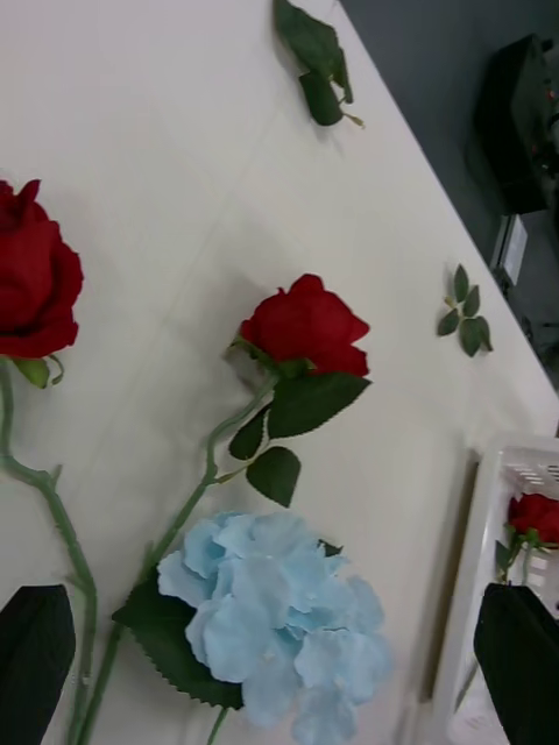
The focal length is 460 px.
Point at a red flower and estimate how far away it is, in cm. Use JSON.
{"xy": [540, 513], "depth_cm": 61.4}
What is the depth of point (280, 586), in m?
0.243
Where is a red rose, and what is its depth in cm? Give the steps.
Location: (317, 324)
Edges: (270, 297), (345, 371)
Apparent span = √((345 − 270)² + (371 − 297)²) = 105 px
True span ≈ 7.0 cm
Depth = focal length × true span ÷ apparent span = 460 × 7.0 ÷ 105 = 30.7 cm
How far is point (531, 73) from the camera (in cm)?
231.8
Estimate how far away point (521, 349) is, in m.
0.720
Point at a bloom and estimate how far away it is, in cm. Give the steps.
Location: (267, 607)
Edges: (192, 530), (358, 703)
Apparent span = √((358 − 192)² + (703 − 530)²) = 240 px
True span ≈ 13.5 cm
Depth = focal length × true span ÷ apparent span = 460 × 13.5 ÷ 240 = 25.9 cm
